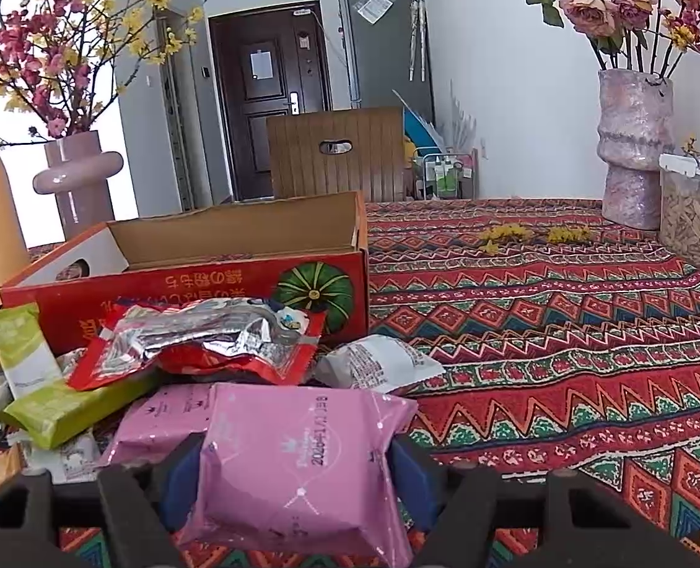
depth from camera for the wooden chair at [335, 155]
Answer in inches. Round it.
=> 51in
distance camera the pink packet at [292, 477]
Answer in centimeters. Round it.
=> 12cm
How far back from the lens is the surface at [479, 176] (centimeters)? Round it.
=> 205cm
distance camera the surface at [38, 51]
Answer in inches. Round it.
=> 18in
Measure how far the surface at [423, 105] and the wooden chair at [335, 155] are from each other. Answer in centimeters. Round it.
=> 200cm
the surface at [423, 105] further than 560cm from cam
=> nope
